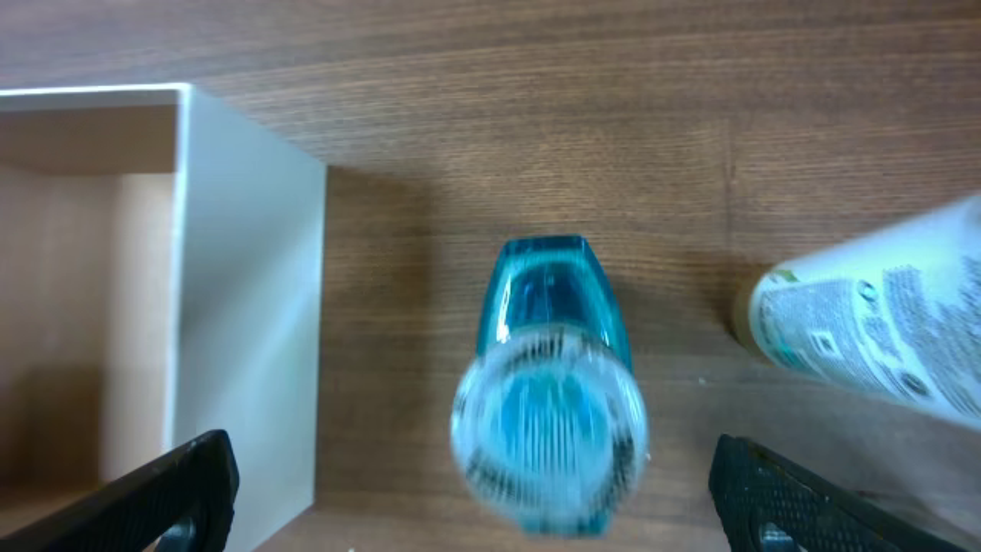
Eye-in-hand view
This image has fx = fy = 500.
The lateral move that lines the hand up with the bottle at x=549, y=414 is 10 millimetres right.
